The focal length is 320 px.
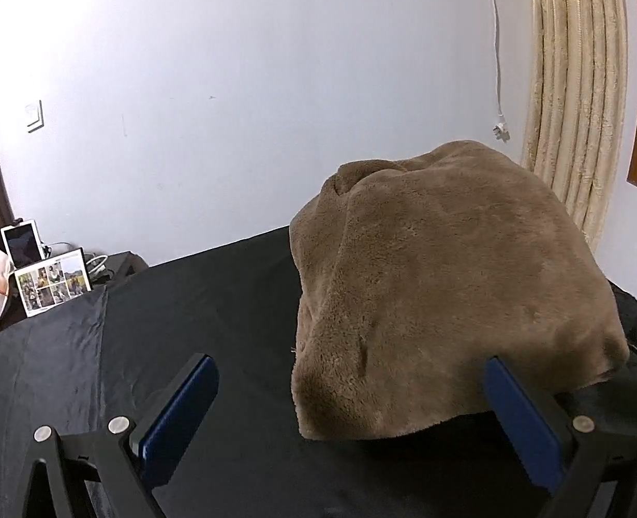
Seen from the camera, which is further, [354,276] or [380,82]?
[380,82]

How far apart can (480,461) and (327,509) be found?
0.372 ft

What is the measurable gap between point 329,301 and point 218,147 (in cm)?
82.5

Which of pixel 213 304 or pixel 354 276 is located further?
pixel 213 304

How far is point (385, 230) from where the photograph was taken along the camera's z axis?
199 millimetres

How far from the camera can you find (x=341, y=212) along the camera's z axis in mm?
226

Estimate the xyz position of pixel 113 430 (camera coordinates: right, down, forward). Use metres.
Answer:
(-0.058, 0.046, 0.064)

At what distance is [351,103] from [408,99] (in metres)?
0.189

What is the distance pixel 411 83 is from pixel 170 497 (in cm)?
108.4

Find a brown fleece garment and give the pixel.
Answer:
(449,288)

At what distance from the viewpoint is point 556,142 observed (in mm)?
772

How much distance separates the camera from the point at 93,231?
0.880 meters

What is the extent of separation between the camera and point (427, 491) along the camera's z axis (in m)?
0.162

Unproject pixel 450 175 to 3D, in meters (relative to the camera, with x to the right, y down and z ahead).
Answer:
(0.101, -0.066, 0.224)

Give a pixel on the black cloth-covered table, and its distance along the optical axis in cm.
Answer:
(159, 325), 35.2 cm

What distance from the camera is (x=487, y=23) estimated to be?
0.753 metres

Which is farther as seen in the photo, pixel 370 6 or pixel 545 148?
pixel 545 148

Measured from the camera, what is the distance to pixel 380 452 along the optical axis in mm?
197

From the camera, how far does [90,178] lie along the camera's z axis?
2.627ft
